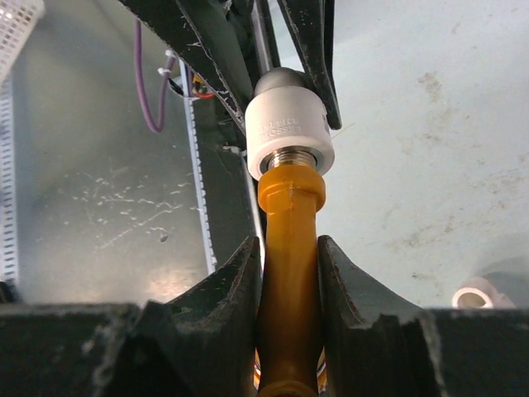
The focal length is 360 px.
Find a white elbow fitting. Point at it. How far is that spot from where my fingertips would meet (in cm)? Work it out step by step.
Where the fingertips would meet: pixel (289, 242), depth ≈ 14.9 cm
White elbow fitting: pixel (287, 126), depth ≈ 14.3 cm
Ahead = object depth - fingertip depth = 14.3 - 14.9 = -0.6 cm
Right of the fingertips ≈ -0.1 cm
Down from the fingertips ≈ -4.7 cm
Distance = sqrt(ahead^2 + right^2 + down^2) = sqrt((-0.6)^2 + (-0.1)^2 + (-4.7)^2) = 4.7 cm
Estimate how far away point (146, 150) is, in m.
0.500
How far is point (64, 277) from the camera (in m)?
0.518
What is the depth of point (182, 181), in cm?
47.4
